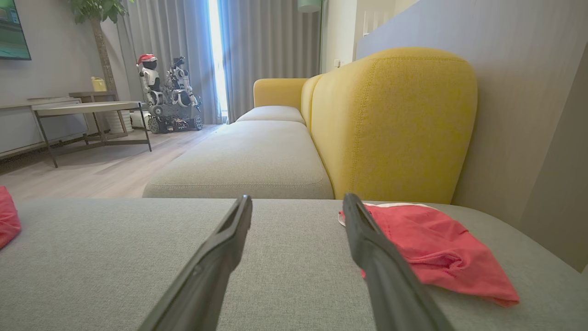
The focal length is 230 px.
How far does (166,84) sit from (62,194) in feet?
8.043

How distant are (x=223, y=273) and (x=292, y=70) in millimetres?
3844

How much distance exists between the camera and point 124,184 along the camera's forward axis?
146.1 cm

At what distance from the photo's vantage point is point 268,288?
245 millimetres

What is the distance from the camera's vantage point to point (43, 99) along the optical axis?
210.3 centimetres

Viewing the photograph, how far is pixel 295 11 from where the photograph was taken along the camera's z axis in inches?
125.95

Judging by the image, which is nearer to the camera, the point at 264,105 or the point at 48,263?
the point at 48,263

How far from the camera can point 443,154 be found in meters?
0.549

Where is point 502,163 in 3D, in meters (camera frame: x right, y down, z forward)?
(0.455, -0.044, 0.481)

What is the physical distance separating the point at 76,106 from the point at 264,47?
2532 mm

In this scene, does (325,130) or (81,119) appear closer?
(325,130)

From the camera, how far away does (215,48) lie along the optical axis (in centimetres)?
336.3

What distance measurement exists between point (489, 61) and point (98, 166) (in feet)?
7.903

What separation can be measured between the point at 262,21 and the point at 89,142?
2755 mm

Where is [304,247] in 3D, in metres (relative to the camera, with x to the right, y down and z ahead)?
(0.014, 0.086, 0.308)

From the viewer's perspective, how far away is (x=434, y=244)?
258 millimetres

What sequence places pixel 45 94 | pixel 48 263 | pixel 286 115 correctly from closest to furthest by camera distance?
pixel 48 263, pixel 286 115, pixel 45 94

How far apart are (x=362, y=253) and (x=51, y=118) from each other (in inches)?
118.89

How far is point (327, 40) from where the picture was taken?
2.779 metres

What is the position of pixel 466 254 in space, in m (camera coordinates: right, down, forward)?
(0.183, 0.075, 0.235)

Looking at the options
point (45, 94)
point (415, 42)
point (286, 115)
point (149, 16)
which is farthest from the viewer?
point (149, 16)

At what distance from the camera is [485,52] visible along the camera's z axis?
20.40 inches

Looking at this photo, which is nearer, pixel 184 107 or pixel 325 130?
pixel 325 130
